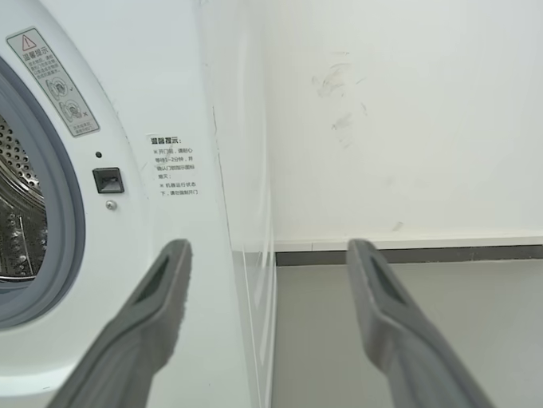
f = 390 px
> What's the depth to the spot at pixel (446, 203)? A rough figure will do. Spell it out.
ninety-six centimetres
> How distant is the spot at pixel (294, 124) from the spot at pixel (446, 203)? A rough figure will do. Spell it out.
forty-one centimetres
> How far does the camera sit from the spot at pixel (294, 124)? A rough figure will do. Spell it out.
ninety-two centimetres
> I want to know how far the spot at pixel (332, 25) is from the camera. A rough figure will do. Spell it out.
eighty-three centimetres
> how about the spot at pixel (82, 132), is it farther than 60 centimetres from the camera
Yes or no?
no
